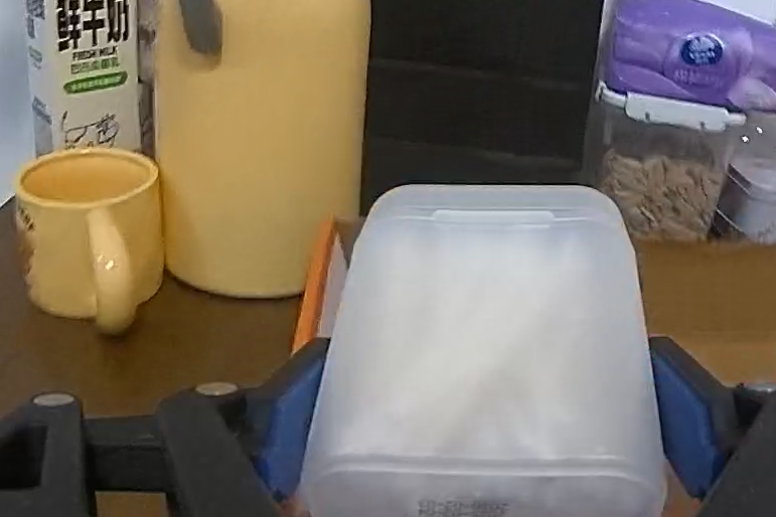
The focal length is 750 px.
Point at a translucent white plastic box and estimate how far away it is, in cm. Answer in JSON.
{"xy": [484, 419], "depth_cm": 11.3}
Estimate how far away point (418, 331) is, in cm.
12.9
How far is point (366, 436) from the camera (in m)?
0.109
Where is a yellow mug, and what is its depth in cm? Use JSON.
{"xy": [87, 206], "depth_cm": 37.7}
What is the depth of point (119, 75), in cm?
50.4
